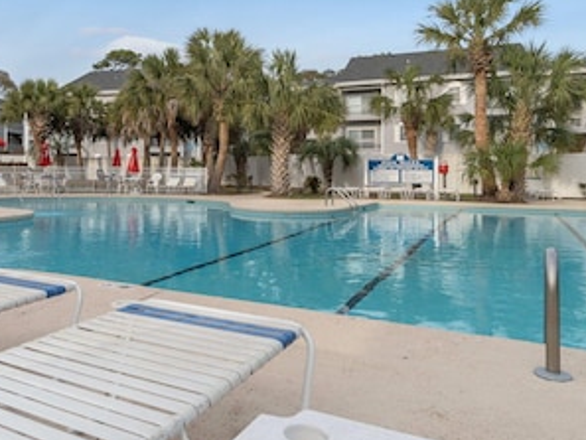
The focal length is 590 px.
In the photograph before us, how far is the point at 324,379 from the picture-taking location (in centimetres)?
355

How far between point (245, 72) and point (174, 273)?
15.3m

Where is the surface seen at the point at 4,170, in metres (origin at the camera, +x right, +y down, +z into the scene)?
(-11.63, -1.93, 22.16)

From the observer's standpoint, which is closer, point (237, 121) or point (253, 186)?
point (237, 121)

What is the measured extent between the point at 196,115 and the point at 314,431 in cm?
2184

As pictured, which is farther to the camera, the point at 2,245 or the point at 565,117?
the point at 565,117

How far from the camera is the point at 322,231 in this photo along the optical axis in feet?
43.4

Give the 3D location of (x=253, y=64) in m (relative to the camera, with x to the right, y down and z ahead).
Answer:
(-1.53, -5.92, 22.27)

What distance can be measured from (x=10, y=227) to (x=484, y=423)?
11728 millimetres

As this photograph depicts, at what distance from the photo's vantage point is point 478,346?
14.6ft

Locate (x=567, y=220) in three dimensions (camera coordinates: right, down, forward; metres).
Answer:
(6.61, -0.10, 16.82)

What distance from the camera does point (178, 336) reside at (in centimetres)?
262

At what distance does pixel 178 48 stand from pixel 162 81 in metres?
1.55

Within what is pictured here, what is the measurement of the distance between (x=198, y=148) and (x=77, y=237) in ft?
65.4

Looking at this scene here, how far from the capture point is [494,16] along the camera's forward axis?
19.9 meters

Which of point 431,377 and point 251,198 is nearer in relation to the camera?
point 431,377

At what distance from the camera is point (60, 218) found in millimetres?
14951

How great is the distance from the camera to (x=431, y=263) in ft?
32.4

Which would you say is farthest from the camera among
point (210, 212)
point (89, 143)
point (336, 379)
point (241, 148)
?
point (89, 143)

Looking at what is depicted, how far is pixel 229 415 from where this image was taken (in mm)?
2992

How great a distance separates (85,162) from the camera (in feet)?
104

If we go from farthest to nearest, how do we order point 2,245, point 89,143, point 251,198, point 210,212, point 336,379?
1. point 89,143
2. point 251,198
3. point 210,212
4. point 2,245
5. point 336,379

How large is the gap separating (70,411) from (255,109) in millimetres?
20503
